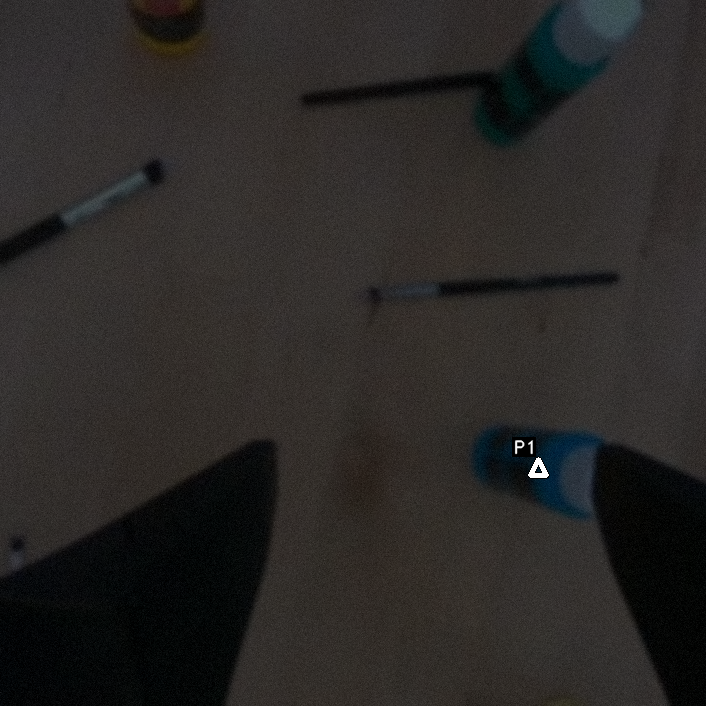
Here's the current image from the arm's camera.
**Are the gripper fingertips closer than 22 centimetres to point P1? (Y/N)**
Y

